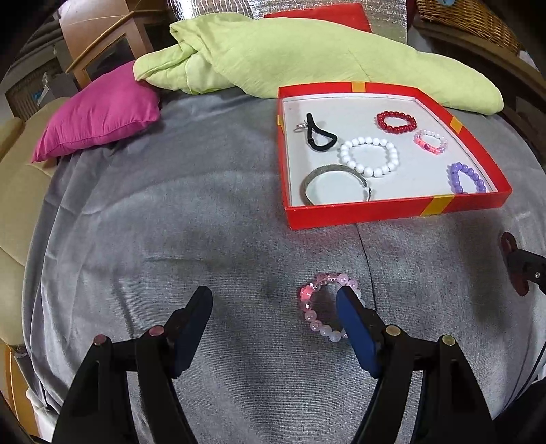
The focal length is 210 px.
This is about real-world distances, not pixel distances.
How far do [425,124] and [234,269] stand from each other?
33.0cm

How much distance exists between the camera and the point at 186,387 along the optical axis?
0.120m

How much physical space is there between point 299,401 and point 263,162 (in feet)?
0.763

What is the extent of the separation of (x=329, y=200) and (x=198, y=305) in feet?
0.459

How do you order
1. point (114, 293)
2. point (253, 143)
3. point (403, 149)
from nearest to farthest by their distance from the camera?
point (114, 293) < point (403, 149) < point (253, 143)

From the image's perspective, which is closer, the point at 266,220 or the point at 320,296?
the point at 320,296

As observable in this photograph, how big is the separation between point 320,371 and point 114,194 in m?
0.380

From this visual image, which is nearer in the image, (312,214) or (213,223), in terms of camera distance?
(312,214)

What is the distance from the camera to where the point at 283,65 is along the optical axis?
27.8cm

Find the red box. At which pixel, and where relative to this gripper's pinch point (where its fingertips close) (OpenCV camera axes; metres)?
[392,208], offset (0.095, -0.055, 0.016)

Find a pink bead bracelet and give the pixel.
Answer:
[324, 303]

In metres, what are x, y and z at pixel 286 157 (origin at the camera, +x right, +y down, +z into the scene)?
(0.015, -0.083, 0.215)

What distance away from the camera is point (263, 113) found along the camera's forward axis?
0.999 ft

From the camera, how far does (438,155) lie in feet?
0.600

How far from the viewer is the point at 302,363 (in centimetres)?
11.9

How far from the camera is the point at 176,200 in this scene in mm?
224

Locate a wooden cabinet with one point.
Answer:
(102, 51)

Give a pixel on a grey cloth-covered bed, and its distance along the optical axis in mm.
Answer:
[143,212], 229 mm

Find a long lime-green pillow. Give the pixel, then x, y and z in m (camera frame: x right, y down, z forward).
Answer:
(307,57), at (0.060, -0.308, 0.266)

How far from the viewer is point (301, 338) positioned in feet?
0.420

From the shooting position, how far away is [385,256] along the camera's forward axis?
14.5 centimetres

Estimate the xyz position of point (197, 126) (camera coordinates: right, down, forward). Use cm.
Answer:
(-14.3, -20.5, 34.4)

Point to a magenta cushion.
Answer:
(99, 113)
